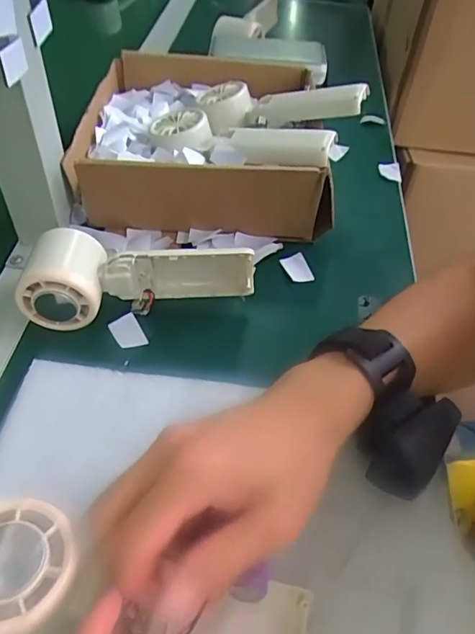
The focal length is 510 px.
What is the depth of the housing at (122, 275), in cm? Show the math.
Edges: (19, 279), (253, 278)
Actual size ≈ 17.2 cm
Apparent size = sqrt((253 - 19)^2 + (279 - 278)^2) = 234 px
Depth = focal length * actual size / apparent size = 510 * 17.2 / 234 = 37.5 cm
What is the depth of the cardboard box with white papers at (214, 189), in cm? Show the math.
Edges: (62, 158), (331, 173)
Actual size ≈ 25.6 cm
Apparent size = sqrt((331 - 62)^2 + (173 - 158)^2) = 269 px
Depth = focal length * actual size / apparent size = 510 * 25.6 / 269 = 48.5 cm
